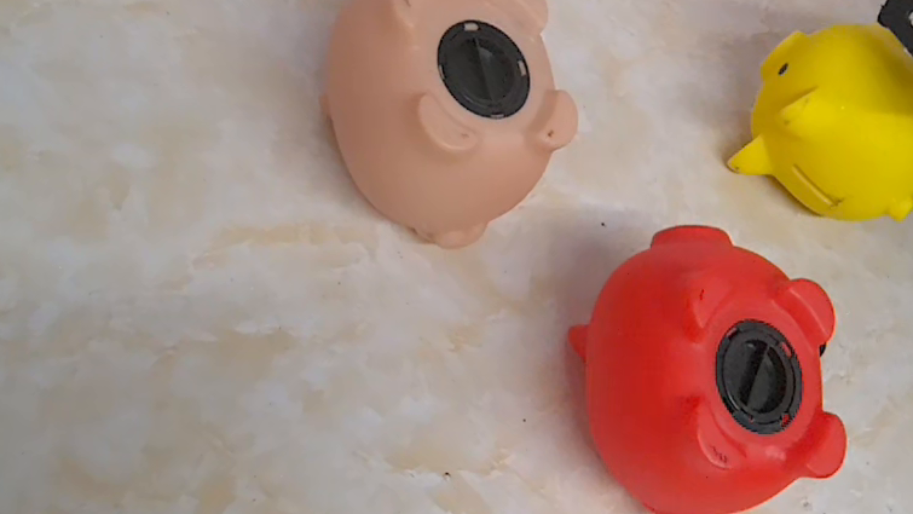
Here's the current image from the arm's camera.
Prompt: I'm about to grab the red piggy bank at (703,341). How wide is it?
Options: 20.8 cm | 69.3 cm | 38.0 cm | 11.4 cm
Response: 11.4 cm

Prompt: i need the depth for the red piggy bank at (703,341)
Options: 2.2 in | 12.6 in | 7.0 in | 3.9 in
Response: 12.6 in

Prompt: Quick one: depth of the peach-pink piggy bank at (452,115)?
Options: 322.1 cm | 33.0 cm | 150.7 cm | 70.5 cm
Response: 33.0 cm

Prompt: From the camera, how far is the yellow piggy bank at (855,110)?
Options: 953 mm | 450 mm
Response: 450 mm

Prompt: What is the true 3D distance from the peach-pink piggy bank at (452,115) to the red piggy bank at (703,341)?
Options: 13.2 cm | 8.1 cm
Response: 13.2 cm

